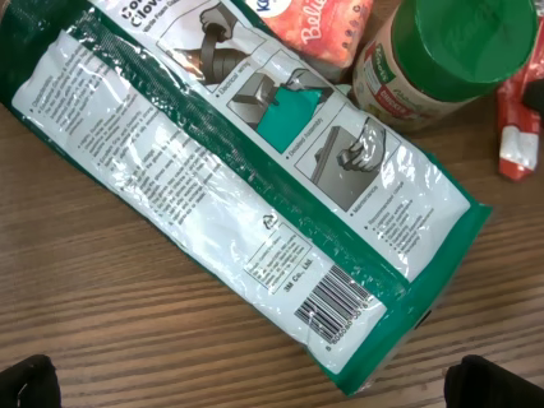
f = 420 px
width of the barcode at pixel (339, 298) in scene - 35 mm
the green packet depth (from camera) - 225 mm
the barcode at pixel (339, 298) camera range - 232 mm
